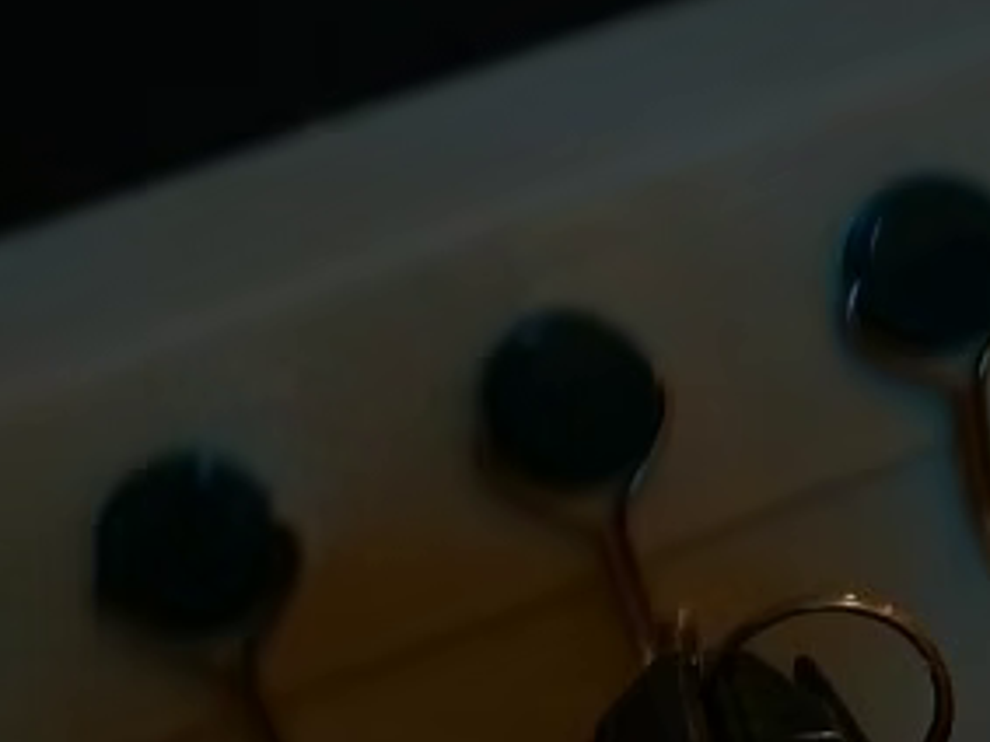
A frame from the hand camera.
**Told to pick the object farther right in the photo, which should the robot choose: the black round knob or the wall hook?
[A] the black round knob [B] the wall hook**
[B]

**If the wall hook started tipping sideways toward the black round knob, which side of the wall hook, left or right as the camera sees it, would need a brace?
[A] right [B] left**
[B]

